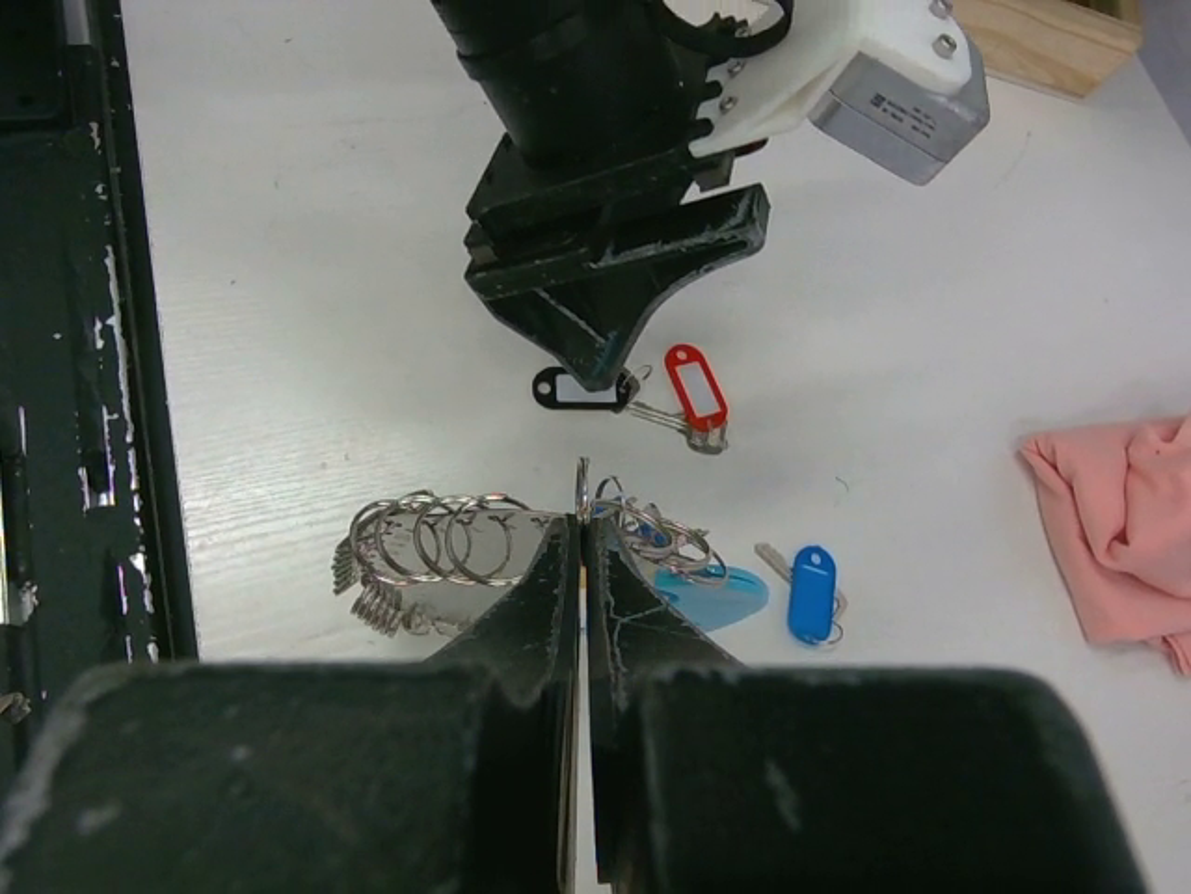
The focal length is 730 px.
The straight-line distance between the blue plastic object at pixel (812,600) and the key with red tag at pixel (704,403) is 109 mm.
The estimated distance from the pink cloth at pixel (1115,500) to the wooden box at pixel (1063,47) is 319 mm.
